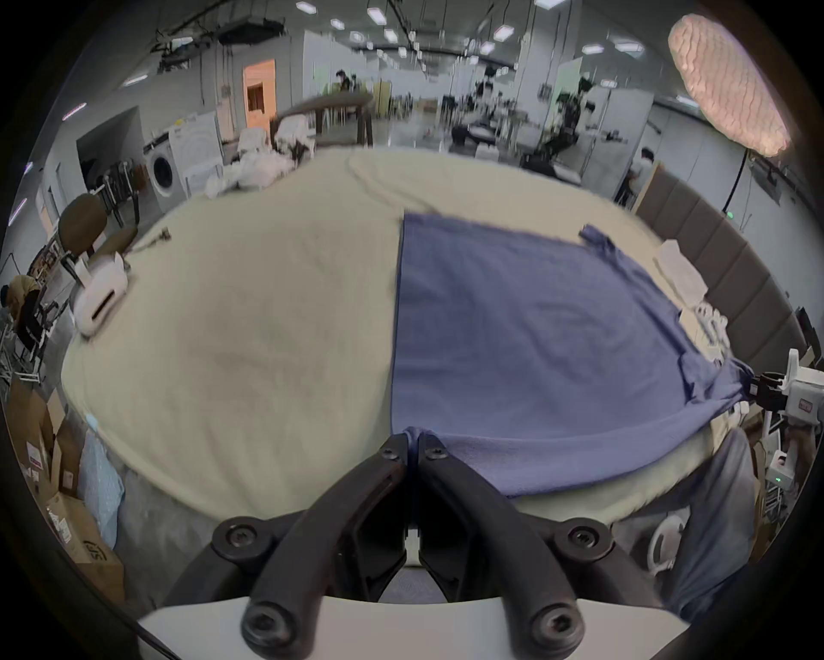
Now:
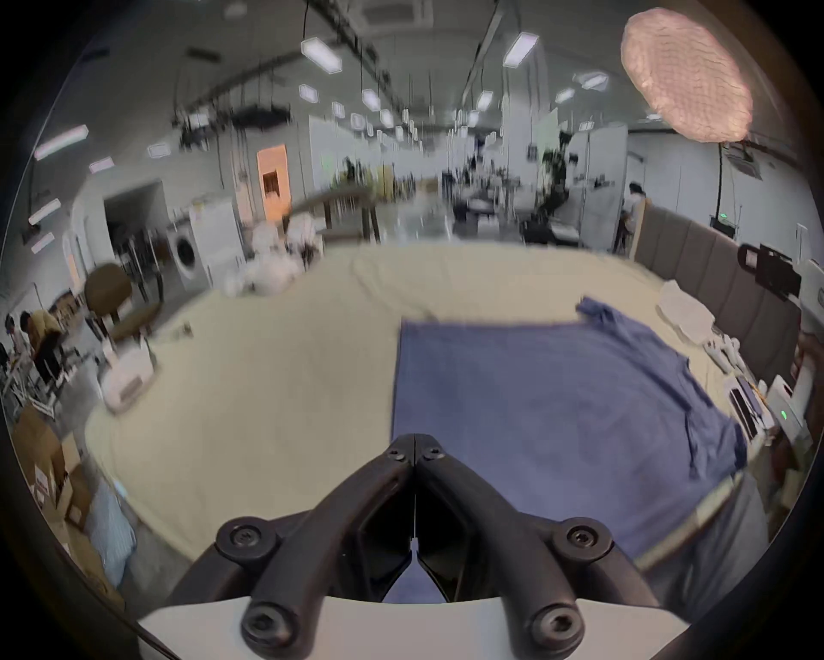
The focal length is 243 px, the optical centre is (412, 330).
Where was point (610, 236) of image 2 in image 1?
[612, 191]
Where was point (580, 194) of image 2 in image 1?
[589, 143]
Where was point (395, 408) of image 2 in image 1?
[398, 291]
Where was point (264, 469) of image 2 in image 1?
[246, 359]
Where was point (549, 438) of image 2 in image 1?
[556, 340]
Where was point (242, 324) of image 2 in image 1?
[225, 219]
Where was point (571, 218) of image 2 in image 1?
[574, 163]
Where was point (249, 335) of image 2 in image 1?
[232, 228]
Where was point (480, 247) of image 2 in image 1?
[482, 163]
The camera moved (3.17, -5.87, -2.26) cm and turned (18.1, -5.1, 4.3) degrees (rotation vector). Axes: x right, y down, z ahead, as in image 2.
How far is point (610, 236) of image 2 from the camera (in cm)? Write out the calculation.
Match in image 1: (612, 191)
Lens distortion: too large to triangulate
Depth ≈ 211.6 cm
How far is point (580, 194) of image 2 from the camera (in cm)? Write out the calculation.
Match in image 1: (589, 143)
Lens distortion: too large to triangulate
Depth ≈ 266.4 cm
